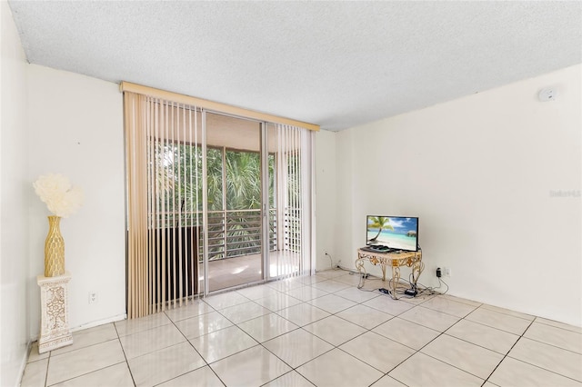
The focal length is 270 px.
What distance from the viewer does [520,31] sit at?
80.4 inches

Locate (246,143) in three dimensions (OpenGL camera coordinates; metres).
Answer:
(-0.84, 0.96, -5.16)

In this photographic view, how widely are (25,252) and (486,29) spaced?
400 centimetres

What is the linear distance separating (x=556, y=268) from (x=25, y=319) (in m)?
4.84

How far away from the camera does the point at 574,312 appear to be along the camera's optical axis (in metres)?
2.59

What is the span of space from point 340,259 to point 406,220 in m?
1.75

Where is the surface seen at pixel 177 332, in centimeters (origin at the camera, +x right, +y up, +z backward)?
(-106, -131, -255)

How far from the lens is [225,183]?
17.9 ft

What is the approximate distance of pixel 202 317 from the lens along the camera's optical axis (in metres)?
2.88

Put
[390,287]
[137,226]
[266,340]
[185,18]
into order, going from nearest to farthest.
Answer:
[185,18] → [266,340] → [137,226] → [390,287]

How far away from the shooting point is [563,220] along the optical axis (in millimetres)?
2670

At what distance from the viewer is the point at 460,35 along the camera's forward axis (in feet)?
6.86

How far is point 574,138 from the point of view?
8.57 feet

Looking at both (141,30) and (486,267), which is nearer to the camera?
(141,30)

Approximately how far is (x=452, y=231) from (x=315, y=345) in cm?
231

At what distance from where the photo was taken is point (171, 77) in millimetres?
2748

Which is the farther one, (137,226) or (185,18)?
(137,226)

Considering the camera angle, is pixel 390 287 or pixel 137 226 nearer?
pixel 137 226

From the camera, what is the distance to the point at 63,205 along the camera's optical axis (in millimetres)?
2287

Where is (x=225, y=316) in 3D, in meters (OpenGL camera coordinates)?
(-0.71, -1.32, -2.91)

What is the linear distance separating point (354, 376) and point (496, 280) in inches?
88.8

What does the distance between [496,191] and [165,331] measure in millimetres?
3810

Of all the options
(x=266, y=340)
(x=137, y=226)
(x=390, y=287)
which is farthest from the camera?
(x=390, y=287)
